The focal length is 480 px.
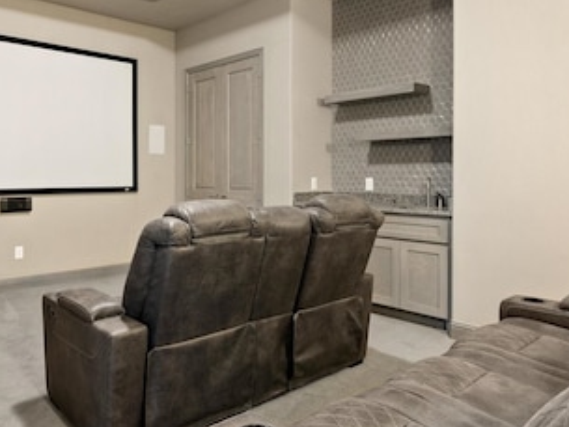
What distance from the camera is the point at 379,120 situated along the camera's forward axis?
4694 mm

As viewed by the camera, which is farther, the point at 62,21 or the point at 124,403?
the point at 62,21

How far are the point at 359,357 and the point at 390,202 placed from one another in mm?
1932

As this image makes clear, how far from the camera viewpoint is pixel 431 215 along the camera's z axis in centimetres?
391

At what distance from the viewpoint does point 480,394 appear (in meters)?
1.65

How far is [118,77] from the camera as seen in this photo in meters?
5.25

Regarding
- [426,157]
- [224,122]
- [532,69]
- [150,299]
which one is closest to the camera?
[150,299]

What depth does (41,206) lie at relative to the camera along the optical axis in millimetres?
4692

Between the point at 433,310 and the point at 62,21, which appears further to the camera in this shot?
the point at 62,21

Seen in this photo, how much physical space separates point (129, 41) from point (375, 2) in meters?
2.77

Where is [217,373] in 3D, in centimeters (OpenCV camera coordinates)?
(-31, 68, 211)

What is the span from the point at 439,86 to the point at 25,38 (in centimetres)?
396

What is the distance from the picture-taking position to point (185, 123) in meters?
5.80

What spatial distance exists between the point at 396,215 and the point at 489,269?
0.77 m

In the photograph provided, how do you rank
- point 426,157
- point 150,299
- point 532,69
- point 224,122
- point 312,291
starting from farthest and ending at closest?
point 224,122 > point 426,157 > point 532,69 > point 312,291 > point 150,299

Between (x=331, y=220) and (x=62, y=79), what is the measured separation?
3.77 m

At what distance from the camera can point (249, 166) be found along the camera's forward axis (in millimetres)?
5124

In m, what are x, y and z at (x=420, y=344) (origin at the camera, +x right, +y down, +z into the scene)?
(0.88, 0.87, 3.58)

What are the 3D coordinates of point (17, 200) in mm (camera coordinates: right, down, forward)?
(-2700, -130, 4484)

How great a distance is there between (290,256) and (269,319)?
1.11ft

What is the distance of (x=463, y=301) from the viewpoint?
3.75 metres

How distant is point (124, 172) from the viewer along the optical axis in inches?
213

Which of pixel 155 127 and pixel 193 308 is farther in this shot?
pixel 155 127
